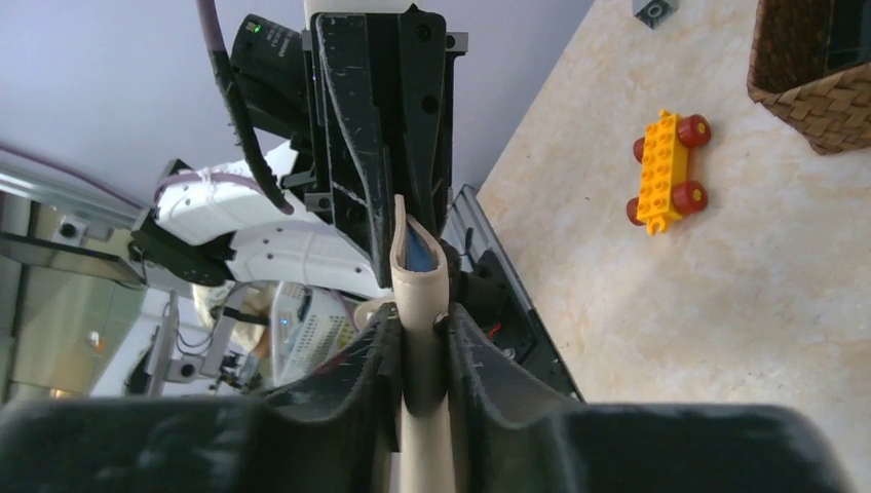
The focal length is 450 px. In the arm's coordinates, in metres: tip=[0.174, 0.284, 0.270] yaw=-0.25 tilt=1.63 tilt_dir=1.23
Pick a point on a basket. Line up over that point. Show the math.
Basket: at (818, 102)
Going straight down, the gripper lands at: (828, 463)
Gap right in the image: about 0.121 m (as if seen from straight overhead; perspective puts the point's pixel left of the landing spot)
Gap up in the image: about 0.143 m
Image right, in the arm's axes = (cos(yaw), sin(yaw)) = (cos(-0.25), sin(-0.25)) = (0.969, -0.247)
Image up, in the arm's axes = (-sin(yaw), cos(yaw)) = (0.247, 0.969)
Move = gap right * image right + gap up * image up = 0.121 * (0.969, -0.247) + 0.143 * (0.247, 0.969) = (0.153, 0.109) m
New position = tip + move = (0.174, 0.284) + (0.153, 0.109) = (0.327, 0.393) m
Distance to move = sqrt(0.153^2 + 0.109^2) = 0.188 m
Lined up before the move (within 0.02 m)? 0.188 >= 0.02, so no
